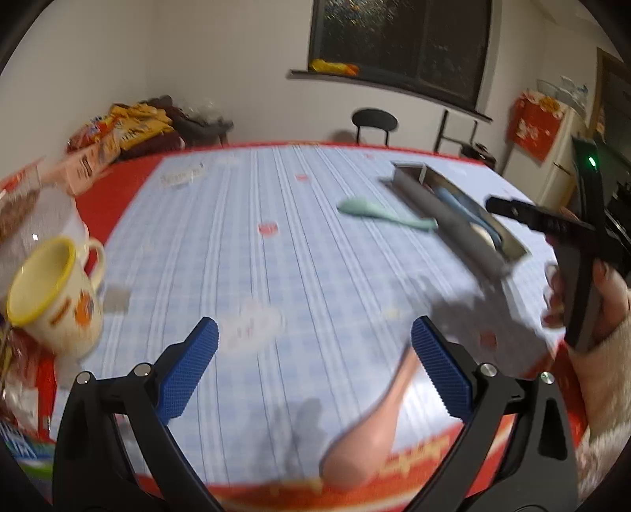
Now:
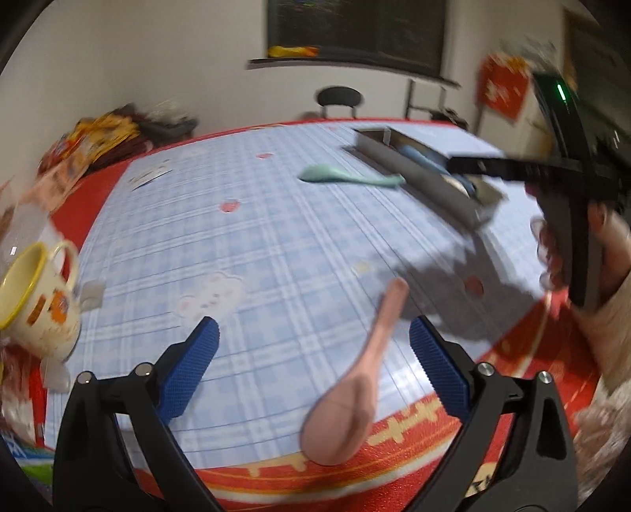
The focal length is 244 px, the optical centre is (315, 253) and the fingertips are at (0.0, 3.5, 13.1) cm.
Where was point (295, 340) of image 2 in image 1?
[326, 376]
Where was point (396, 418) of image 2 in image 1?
[406, 452]
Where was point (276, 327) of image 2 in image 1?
[309, 362]
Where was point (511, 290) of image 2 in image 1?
[521, 343]
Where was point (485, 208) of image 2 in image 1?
[509, 262]
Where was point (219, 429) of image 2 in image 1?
[245, 452]
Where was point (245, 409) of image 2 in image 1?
[274, 436]
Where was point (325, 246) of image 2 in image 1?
[360, 286]
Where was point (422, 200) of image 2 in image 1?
[452, 248]
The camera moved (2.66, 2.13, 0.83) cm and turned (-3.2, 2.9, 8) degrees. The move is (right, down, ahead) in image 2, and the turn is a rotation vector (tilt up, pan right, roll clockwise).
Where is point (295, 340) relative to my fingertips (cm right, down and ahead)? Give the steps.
In image 1: (326, 376)
Lens distortion: too large to triangulate
Estimated depth ~ 16.9 cm
Right of the camera ~ -1.5 cm
Down from the camera ~ 6.4 cm
From the fingertips = (right, down, depth) - fingertips = (-1.5, 6.4, 16.9) - (0.0, 3.5, 13.1) = (-1.5, 2.9, 3.8) cm
Between the fingers? no
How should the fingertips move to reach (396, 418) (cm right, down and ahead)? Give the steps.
In image 1: (406, 452)
Lens distortion: too large to triangulate
Estimated depth ~ 12.6 cm
Right of the camera ~ 5.3 cm
Down from the camera ~ 10.8 cm
From the fingertips = (right, down, depth) - fingertips = (5.3, 10.8, 12.6) - (0.0, 3.5, 13.1) = (5.3, 7.3, -0.5) cm
Between the fingers? no
